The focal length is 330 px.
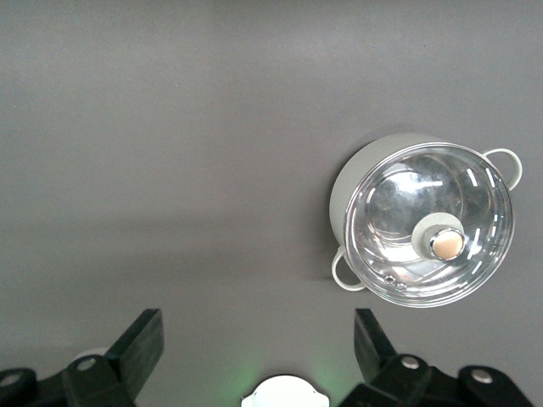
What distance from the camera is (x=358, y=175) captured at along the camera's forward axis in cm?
47.2

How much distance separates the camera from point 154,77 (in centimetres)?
53.2

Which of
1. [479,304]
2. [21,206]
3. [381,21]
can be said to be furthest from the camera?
[479,304]

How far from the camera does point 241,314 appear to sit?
655mm

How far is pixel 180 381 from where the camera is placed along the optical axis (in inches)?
27.62

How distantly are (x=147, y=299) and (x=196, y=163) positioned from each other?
294 mm

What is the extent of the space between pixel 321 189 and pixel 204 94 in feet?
0.840

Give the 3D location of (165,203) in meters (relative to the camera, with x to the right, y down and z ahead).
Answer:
(-0.195, -0.002, 0.592)

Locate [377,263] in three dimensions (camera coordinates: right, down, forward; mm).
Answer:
(155, 88, 491)

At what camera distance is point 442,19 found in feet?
1.670

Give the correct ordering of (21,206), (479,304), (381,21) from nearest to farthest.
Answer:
(381,21), (21,206), (479,304)

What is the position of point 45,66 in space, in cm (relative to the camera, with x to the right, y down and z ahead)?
(-37.0, -22.4, 52.7)

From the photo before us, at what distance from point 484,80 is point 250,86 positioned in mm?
384

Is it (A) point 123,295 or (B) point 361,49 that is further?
(A) point 123,295

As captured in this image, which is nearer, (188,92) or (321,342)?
(188,92)

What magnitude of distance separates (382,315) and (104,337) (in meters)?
0.568

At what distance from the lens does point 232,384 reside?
70.4cm

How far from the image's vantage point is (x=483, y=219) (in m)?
0.488

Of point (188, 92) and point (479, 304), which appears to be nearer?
point (188, 92)

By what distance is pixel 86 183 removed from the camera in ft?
1.905

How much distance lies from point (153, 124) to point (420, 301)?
0.501m

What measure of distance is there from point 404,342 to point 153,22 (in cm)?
75.1

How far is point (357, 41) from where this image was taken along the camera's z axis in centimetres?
51.8
